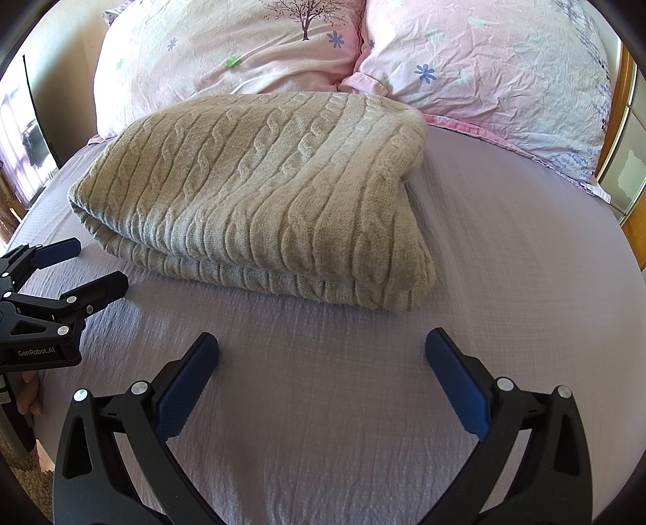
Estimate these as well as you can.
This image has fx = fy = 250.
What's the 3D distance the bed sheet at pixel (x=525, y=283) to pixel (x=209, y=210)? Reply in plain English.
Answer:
They're about 19.2 cm apart.
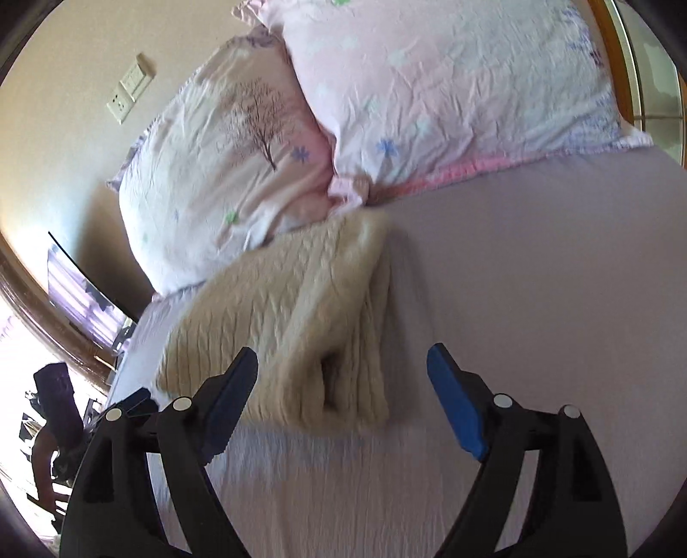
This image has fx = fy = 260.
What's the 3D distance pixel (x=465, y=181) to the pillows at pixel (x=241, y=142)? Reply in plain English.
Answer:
They're about 28.7 cm apart.
